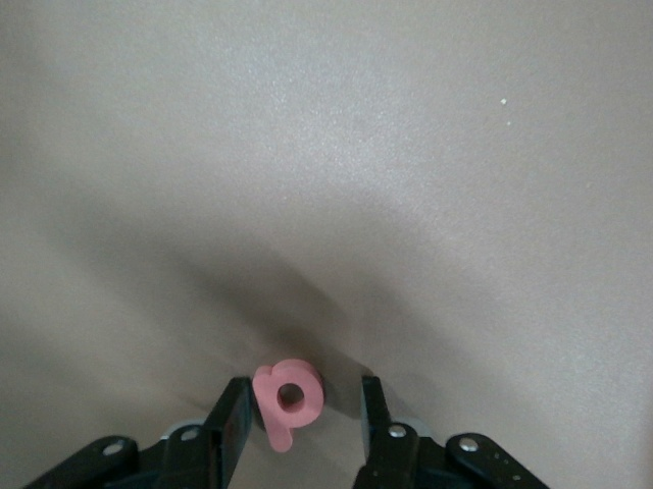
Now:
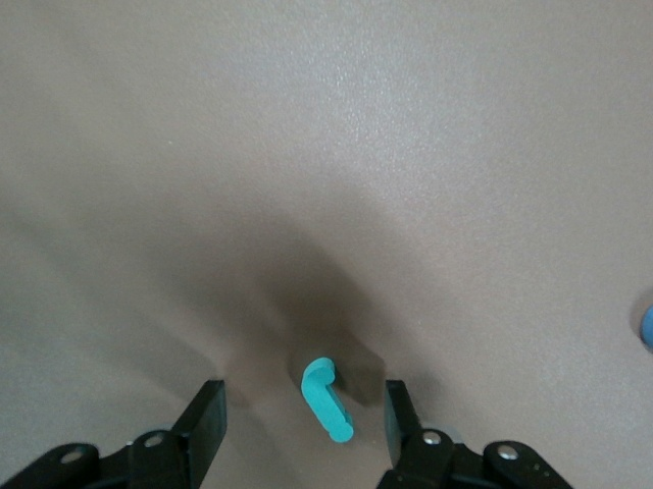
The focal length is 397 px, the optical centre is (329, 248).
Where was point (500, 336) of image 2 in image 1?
out of view
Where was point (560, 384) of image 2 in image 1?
out of view
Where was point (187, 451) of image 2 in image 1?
on the gripper
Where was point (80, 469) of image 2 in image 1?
on the gripper
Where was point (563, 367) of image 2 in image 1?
out of view
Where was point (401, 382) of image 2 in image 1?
on the gripper
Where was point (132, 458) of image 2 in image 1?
on the gripper
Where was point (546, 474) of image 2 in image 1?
on the gripper
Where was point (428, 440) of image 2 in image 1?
on the gripper
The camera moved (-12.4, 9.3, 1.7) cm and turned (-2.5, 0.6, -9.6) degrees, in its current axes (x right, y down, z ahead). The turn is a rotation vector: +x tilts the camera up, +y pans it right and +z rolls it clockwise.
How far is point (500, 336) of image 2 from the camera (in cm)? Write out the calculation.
In image 1: out of view, so can't triangulate
Depth ~ 15.6 cm
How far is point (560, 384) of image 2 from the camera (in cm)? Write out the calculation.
In image 1: out of view, so can't triangulate
Depth ~ 15.9 cm
